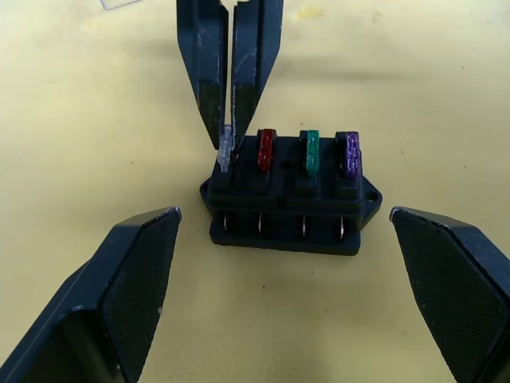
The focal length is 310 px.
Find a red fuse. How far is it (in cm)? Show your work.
Location: (264, 161)
Edge pixels: (263, 173), (268, 129)
Size in the image = sqrt((268 - 263)^2 + (173 - 129)^2) = 44 px
True size: about 1.8 cm
Distance from the camera = focal length * true size / size in the image = 310 * 1.8 / 44 = 12.7 cm
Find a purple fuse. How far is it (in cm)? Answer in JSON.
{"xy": [353, 155], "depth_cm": 11.8}
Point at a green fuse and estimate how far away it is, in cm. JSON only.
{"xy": [312, 141], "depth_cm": 11.9}
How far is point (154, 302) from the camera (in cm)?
8.0
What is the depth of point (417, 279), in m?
0.086
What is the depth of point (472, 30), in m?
0.210
